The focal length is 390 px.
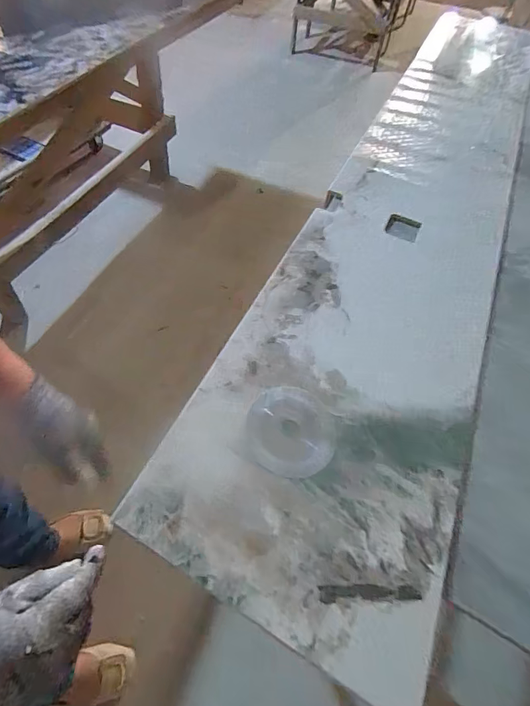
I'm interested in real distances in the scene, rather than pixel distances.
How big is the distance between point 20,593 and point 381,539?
0.321 m

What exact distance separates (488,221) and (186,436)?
1.956 feet

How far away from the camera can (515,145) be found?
0.799 metres

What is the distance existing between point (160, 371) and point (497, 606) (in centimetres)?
111.7

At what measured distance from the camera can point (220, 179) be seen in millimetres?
1876

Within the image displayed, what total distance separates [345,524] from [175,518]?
16.1 centimetres

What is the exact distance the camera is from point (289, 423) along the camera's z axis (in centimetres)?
45.4

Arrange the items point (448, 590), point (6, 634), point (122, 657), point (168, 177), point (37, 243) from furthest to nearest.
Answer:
point (168, 177) → point (37, 243) → point (122, 657) → point (448, 590) → point (6, 634)

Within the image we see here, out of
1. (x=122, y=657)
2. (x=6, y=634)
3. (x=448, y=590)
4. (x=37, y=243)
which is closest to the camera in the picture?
(x=6, y=634)

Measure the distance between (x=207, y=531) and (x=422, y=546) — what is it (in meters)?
0.200

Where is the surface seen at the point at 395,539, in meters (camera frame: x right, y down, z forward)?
(0.117, 0.168, 0.410)

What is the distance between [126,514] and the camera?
38.5cm

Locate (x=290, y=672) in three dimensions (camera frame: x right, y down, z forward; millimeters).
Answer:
(47, 751, 1078)

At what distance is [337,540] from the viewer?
40.2 cm

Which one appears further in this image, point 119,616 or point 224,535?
point 119,616

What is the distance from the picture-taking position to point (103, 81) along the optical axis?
1.449 metres

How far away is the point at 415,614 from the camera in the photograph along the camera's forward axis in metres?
0.386

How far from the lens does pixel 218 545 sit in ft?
1.268

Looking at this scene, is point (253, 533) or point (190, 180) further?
point (190, 180)

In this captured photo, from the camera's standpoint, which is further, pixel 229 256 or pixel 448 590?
pixel 229 256

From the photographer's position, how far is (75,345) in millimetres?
1306

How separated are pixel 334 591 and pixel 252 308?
1.022 ft

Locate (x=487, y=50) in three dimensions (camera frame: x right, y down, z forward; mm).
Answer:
(697, -965, 1190)
